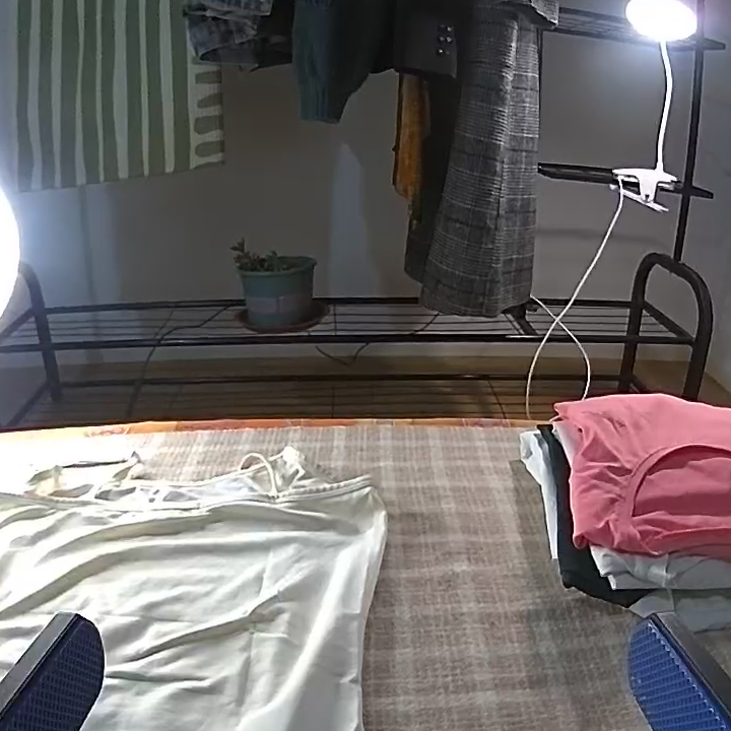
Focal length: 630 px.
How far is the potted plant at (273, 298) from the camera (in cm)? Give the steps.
Real span: about 14.4 cm
Opposite edges: (273, 251), (273, 327)
Span in the image = 327 - 251 = 76 px
Distance from the camera = focal length * real span / span in the image = 630 * 14.4 / 76 = 119.4 cm
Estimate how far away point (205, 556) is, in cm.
46.1
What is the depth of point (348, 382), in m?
1.470
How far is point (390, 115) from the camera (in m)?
1.350
